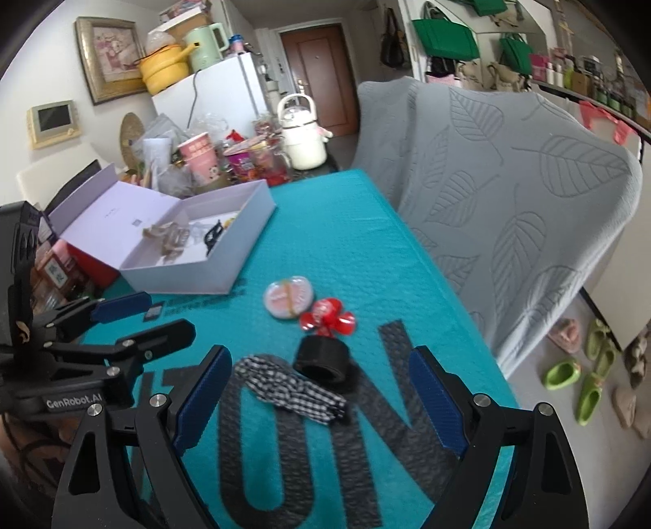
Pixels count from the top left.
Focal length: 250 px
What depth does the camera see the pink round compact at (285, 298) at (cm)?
26.8 centimetres
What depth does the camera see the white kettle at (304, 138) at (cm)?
52.2 centimetres
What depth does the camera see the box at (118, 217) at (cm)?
38.7 centimetres
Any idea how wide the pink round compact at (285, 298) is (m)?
0.055 metres
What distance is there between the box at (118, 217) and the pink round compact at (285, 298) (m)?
0.429 metres
